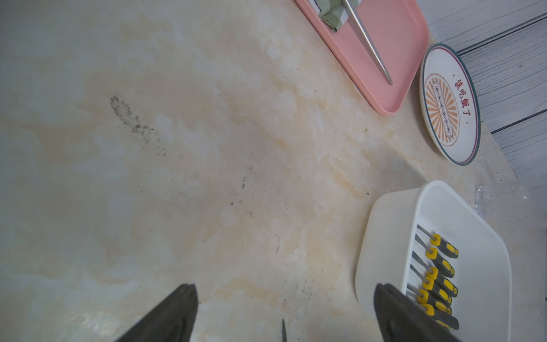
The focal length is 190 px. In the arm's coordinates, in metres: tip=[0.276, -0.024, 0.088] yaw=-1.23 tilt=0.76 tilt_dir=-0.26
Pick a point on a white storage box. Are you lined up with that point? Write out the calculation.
White storage box: pixel (432, 207)
Where the gripper would land if lowered vertically: (233, 251)
Error right in the picture: about 0.245 m
Error up in the picture: about 0.034 m
Picture right, in the arm's axes = (cos(yaw), sin(yaw)) = (cos(-1.23), sin(-1.23)) = (0.334, -0.942)
Picture up, in the arm's axes = (-sin(yaw), cos(yaw)) = (0.942, 0.334)
Move = error right * picture right + error up * picture up = 0.245 * (0.334, -0.942) + 0.034 * (0.942, 0.334) = (0.114, -0.219) m
Target = tip + move = (0.276, -0.024) + (0.114, -0.219) = (0.390, -0.243) m
Length of the move = sqrt(0.114^2 + (-0.219)^2) = 0.247 m
Lined up (within 0.02 m)? 0.247 >= 0.02, so no
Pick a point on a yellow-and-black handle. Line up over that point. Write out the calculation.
Yellow-and-black handle: pixel (445, 246)
Where the gripper would land if lowered vertically: (233, 251)
Error right in the picture: about 0.316 m
Error up in the picture: about -0.021 m (measured in the arm's xy plane; from this camera angle, the point appears above the landing spot)
Picture right, in the arm's axes = (cos(yaw), sin(yaw)) = (cos(-1.23), sin(-1.23)) = (0.334, -0.942)
Picture up, in the arm's axes = (-sin(yaw), cos(yaw)) = (0.942, 0.334)
Move = error right * picture right + error up * picture up = 0.316 * (0.334, -0.942) + (-0.021) * (0.942, 0.334) = (0.086, -0.305) m
Target = tip + move = (0.276, -0.024) + (0.086, -0.305) = (0.362, -0.329) m
Length of the move = sqrt(0.086^2 + (-0.305)^2) = 0.317 m
Lined up already (within 0.02 m)? 0.317 >= 0.02, so no
